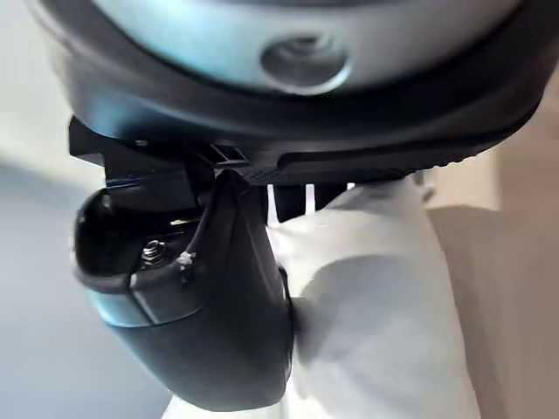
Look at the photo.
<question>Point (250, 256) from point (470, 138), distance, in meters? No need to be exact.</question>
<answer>around 0.06 m</answer>
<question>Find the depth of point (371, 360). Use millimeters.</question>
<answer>around 93 mm</answer>
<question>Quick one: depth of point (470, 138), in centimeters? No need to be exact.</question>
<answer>around 6 cm</answer>
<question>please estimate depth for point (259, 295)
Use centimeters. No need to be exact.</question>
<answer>around 7 cm</answer>
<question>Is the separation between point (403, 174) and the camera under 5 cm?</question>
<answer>no</answer>
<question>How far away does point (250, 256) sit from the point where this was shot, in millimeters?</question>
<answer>around 66 mm</answer>
